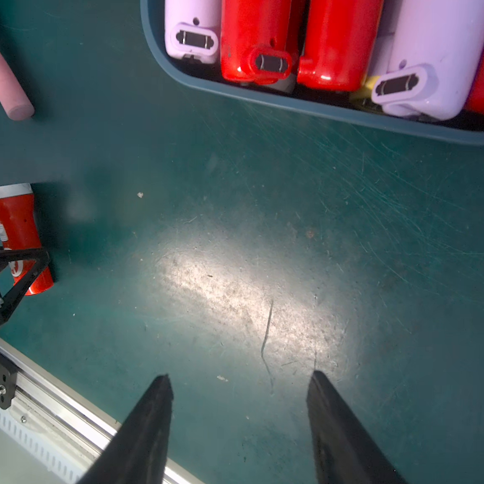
Would you need to slide right to line up with the glossy red flashlight near (6, 201)?
No
Find the distance between the shallow slate-blue tub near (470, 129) and the camera. A rough figure will do. Tell me briefly.
Depth: 15 cm.
If the end effector travels 32 cm straight along where it's pointed, does it stop short of the glossy red flashlight near (6, 201)?
No
Which way to the shallow slate-blue tub from the tool tip, left or right? Tell me briefly.
Looks like right.
In the gripper's own coordinates, how far up or down is the shallow slate-blue tub from its approach axis? A rough figure will do. Answer in a sentence.
Nudge it 7 cm up.
